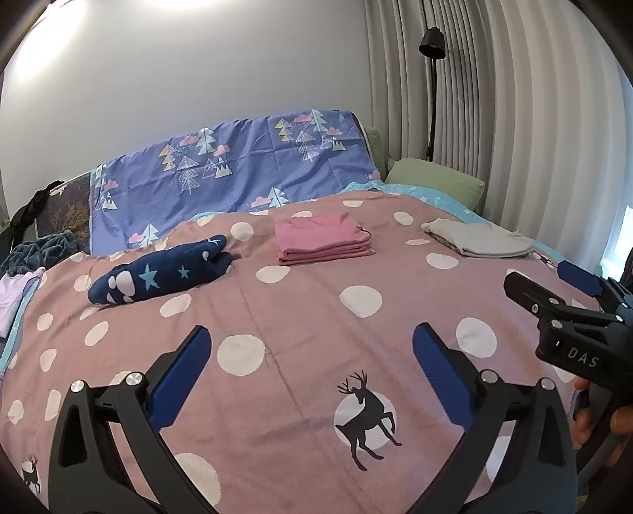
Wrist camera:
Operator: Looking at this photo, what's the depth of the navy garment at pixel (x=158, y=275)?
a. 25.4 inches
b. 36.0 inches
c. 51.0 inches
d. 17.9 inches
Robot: d. 17.9 inches
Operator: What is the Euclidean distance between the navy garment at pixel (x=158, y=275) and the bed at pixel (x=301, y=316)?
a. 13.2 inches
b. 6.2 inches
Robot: a. 13.2 inches
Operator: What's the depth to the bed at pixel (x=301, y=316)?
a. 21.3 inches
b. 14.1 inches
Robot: b. 14.1 inches
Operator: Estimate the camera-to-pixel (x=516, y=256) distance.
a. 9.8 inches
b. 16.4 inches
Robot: b. 16.4 inches
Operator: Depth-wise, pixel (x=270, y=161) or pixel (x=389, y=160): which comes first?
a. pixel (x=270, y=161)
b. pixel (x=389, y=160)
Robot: a. pixel (x=270, y=161)
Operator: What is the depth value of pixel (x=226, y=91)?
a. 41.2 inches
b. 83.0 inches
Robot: a. 41.2 inches
